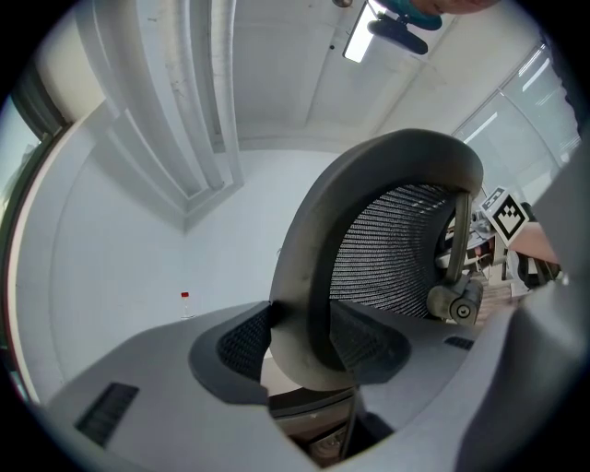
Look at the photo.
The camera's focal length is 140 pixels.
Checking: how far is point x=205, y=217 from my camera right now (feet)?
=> 3.5 ft
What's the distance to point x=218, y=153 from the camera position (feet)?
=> 4.5 ft
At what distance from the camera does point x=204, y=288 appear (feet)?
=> 2.8 ft
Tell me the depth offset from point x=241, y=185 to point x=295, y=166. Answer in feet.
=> 0.7 ft
